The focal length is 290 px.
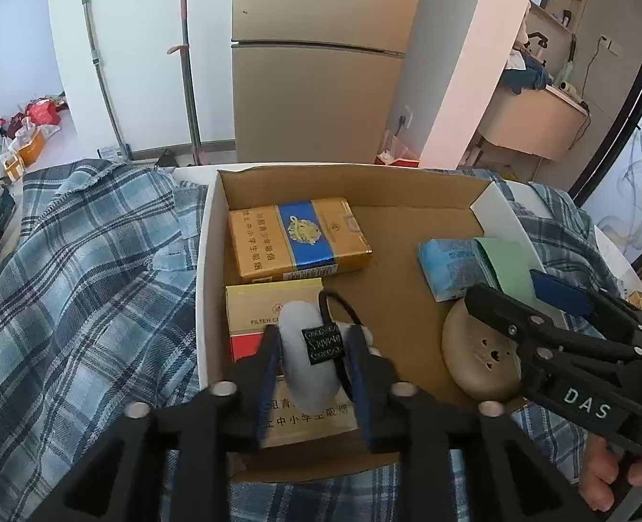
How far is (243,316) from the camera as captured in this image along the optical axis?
145 millimetres

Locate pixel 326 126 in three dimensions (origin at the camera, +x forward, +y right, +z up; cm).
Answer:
(89.5, 2.0, 44.2)

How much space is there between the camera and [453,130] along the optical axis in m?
1.058

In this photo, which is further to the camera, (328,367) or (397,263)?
(397,263)

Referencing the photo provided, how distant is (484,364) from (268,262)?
15.0 centimetres

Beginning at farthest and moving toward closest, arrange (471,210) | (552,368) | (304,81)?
(304,81) → (471,210) → (552,368)

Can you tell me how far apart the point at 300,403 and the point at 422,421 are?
64 mm

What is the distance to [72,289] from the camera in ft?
0.437

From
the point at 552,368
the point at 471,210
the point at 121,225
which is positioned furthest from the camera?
the point at 471,210

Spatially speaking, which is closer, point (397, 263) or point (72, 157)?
point (397, 263)

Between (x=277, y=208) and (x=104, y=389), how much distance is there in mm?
155

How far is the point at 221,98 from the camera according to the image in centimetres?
116.9

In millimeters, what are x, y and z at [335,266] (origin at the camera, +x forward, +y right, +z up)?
(184, 9, -4)

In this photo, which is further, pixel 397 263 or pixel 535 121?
pixel 535 121

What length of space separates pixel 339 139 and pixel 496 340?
91.7 cm

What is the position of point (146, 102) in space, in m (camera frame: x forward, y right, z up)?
(1.067, -0.835, 0.761)

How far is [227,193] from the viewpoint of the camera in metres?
0.190

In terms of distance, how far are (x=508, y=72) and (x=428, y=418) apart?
1.332 meters

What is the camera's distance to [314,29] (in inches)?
24.05

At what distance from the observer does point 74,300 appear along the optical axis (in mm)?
130

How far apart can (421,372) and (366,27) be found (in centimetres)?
85.8

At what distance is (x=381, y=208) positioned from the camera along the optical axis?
0.234 m

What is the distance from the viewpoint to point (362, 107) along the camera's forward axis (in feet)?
2.788
